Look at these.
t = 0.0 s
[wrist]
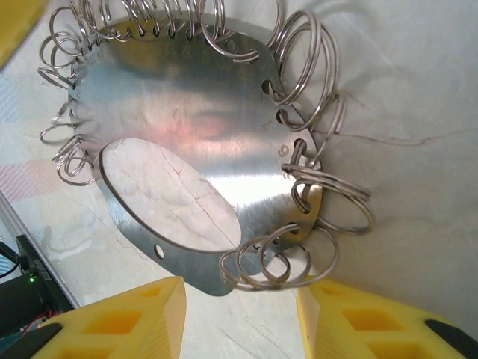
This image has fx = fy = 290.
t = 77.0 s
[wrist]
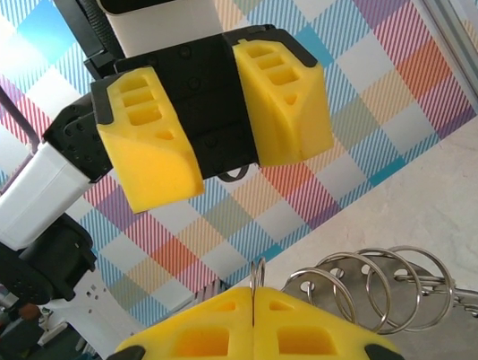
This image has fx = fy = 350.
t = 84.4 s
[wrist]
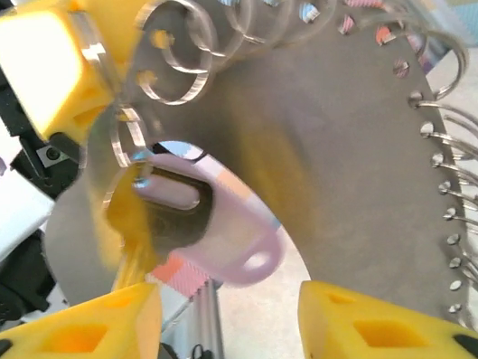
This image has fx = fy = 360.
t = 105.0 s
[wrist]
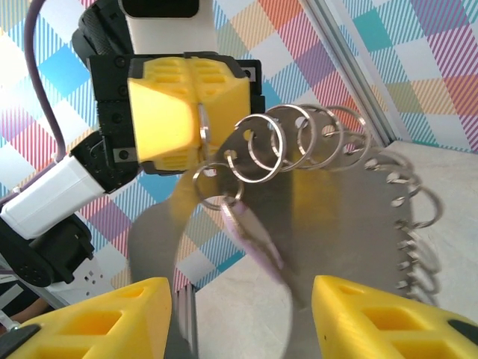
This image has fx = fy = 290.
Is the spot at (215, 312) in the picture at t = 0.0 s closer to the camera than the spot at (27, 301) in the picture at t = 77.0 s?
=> yes
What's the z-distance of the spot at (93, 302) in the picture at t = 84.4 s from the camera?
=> 3.1 inches
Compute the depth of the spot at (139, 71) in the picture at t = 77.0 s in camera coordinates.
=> 5.7 inches
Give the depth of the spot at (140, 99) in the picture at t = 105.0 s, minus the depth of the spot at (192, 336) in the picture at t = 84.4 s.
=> -25.9 inches
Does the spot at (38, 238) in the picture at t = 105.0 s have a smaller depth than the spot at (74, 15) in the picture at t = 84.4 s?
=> no
